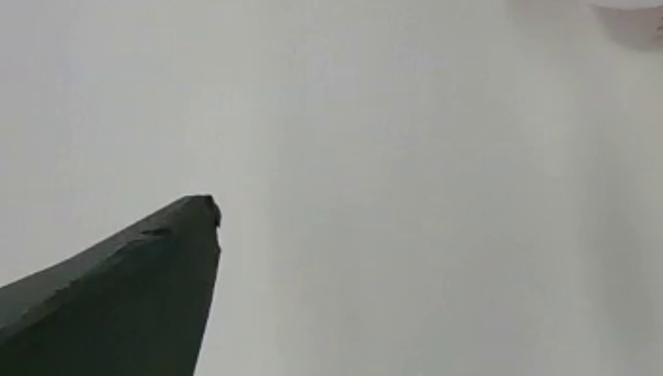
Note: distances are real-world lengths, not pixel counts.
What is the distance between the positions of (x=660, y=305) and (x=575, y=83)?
0.103m

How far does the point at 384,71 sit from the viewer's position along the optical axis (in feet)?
1.253

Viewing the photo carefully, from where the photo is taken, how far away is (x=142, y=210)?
1.283ft

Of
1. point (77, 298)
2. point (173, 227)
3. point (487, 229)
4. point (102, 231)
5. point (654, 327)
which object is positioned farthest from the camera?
point (102, 231)

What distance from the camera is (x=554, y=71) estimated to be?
358mm

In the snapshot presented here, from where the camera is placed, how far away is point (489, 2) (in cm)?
38.0

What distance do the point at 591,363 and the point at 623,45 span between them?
0.141m

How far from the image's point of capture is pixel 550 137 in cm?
34.9

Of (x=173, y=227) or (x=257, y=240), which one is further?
(x=257, y=240)

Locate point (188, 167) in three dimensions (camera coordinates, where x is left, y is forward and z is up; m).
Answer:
(0.063, 0.393, 0.010)

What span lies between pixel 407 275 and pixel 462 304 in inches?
1.03

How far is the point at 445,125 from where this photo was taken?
0.364m

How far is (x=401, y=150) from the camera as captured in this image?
0.366 m

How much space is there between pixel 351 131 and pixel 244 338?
99 mm

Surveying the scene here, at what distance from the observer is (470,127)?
361mm

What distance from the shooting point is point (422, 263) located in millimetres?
346

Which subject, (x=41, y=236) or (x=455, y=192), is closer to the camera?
(x=455, y=192)

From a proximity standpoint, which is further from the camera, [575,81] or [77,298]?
[575,81]

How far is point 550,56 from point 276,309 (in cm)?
16.2

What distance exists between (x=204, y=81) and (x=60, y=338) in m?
0.317

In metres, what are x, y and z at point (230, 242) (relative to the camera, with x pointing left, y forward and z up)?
(0.042, 0.373, -0.023)

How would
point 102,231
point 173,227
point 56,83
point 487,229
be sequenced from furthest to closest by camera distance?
point 56,83, point 102,231, point 487,229, point 173,227

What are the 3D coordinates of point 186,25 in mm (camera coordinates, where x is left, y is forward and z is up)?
(70, 422, 81)
